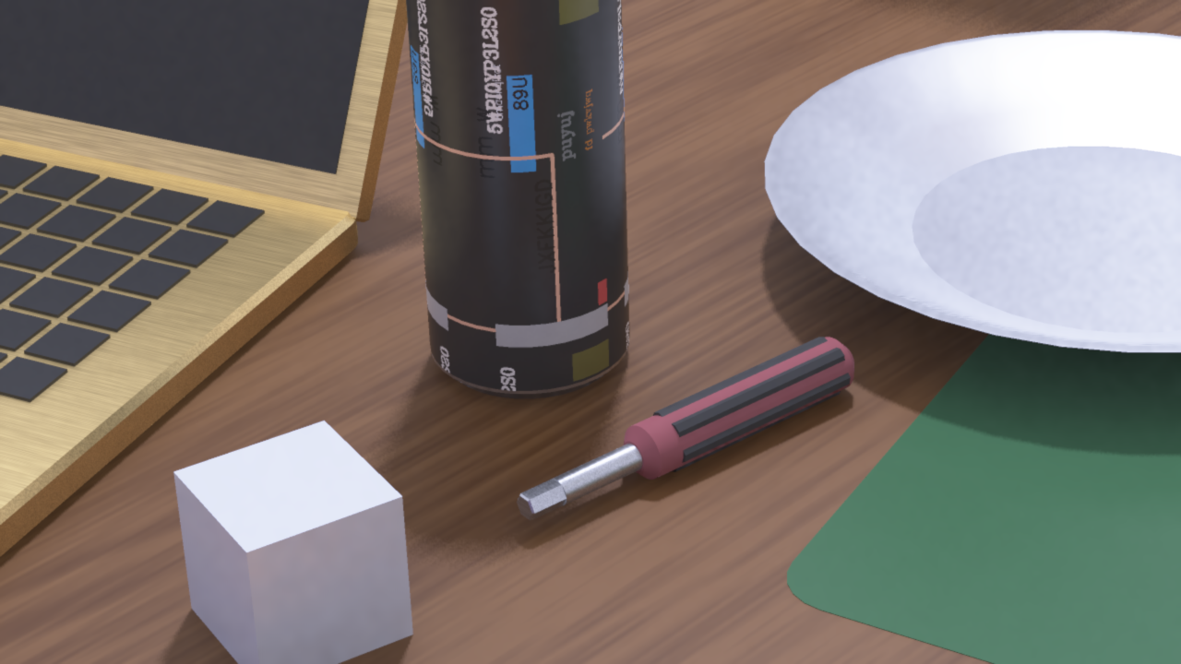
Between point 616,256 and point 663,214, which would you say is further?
point 663,214

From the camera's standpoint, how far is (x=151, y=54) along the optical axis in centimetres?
77.4

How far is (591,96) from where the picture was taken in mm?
640

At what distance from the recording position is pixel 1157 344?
658 millimetres

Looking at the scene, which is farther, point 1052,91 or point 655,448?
point 1052,91

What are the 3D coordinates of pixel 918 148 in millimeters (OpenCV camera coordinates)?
(97, -54, 778)

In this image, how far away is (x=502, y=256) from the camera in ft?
2.148

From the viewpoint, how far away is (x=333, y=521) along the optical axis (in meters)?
0.568

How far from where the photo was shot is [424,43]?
2.089 feet

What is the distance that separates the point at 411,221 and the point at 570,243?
0.397ft

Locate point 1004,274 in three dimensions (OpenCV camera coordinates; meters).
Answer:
(0.114, -0.016, 0.721)

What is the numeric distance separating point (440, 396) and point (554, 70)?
3.94 inches

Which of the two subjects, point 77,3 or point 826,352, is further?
point 77,3

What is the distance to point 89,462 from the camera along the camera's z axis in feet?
2.127

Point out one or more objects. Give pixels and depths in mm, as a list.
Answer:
- screwdriver [707, 421]: 645 mm

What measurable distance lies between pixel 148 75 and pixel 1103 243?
28.2 centimetres

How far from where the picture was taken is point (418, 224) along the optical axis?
76.5 centimetres

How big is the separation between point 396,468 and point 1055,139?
0.818 ft
